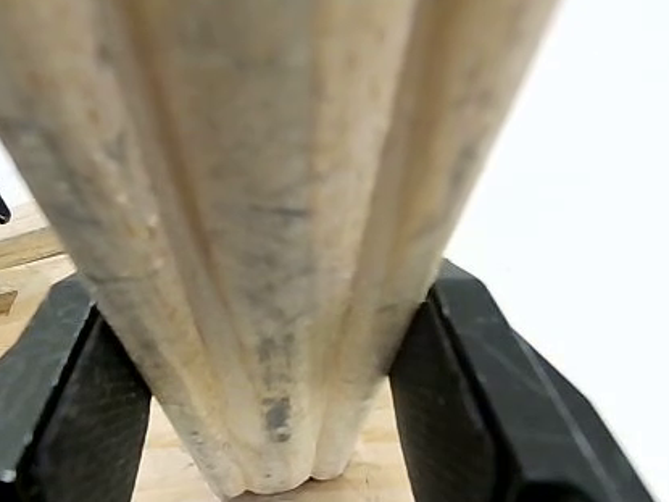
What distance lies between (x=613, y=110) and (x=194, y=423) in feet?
0.718

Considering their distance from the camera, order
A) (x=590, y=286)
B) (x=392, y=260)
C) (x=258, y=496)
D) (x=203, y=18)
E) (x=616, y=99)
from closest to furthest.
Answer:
(x=203, y=18)
(x=392, y=260)
(x=258, y=496)
(x=590, y=286)
(x=616, y=99)

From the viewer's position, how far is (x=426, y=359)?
0.228ft

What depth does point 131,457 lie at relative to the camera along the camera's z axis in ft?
0.236

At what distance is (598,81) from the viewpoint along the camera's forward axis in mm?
236

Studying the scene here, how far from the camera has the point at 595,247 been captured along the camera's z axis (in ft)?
0.595

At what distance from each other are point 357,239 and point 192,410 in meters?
0.043

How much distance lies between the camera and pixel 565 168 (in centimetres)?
20.7

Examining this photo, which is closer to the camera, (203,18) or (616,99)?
(203,18)

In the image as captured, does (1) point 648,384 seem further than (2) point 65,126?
Yes

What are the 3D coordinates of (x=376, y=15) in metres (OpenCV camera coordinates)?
(0.003, -0.018, 0.038)

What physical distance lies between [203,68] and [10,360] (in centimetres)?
4.5

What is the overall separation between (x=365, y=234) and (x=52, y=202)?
0.033 metres

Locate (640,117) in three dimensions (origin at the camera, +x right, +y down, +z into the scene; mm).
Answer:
(125, -56, 217)

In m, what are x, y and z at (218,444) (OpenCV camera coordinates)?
(-0.022, 0.037, 0.093)

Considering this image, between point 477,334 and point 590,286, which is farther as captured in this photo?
point 590,286

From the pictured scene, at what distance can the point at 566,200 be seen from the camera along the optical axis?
0.197 m

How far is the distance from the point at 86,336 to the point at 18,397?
1.0 cm

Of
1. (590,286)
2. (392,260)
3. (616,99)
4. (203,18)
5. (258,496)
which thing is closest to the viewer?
(203,18)

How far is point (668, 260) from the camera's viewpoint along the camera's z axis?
6.81 inches

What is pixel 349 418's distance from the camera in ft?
0.302

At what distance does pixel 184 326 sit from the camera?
0.061 m

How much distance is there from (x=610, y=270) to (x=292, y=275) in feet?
0.499
